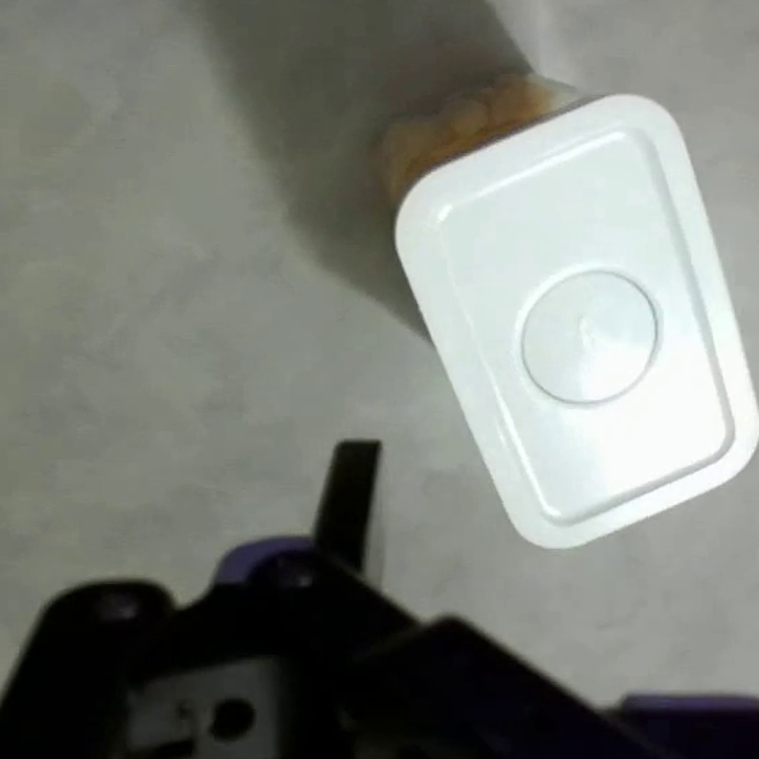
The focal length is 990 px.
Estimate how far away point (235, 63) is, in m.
0.459
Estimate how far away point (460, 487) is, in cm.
56.5
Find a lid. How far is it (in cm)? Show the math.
Pixel: (556, 244)
Opposite edges: (450, 379), (719, 266)
Apparent size = √((719 − 450)² + (379 − 266)²) = 292 px
Actual size ≈ 10.6 cm
Distance = focal length × actual size / apparent size = 990 × 10.6 / 292 = 35.9 cm
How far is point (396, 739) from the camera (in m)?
0.091
